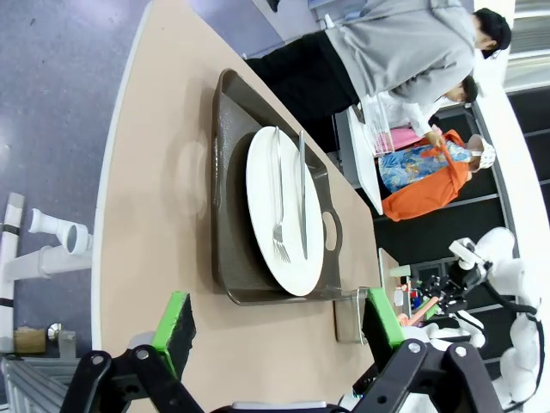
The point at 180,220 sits 11 inches from the camera.
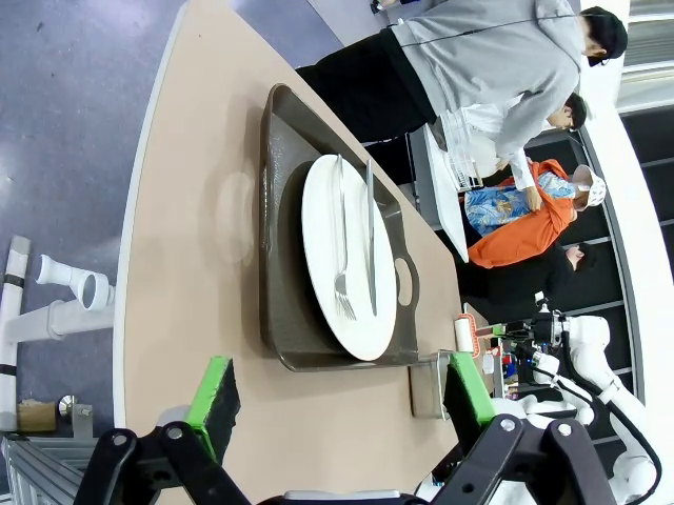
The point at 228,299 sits 11 inches from the camera.
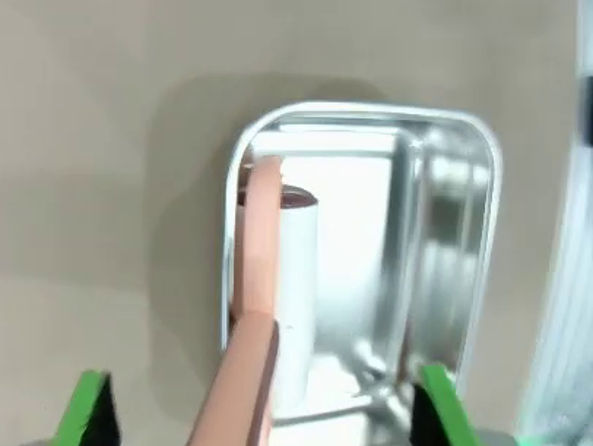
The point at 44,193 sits 9 inches from the camera.
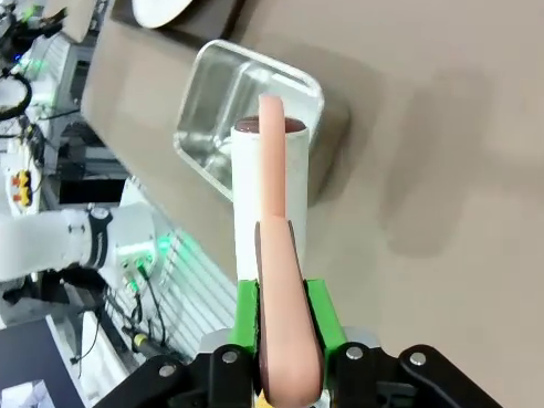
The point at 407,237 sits 12 inches from the camera.
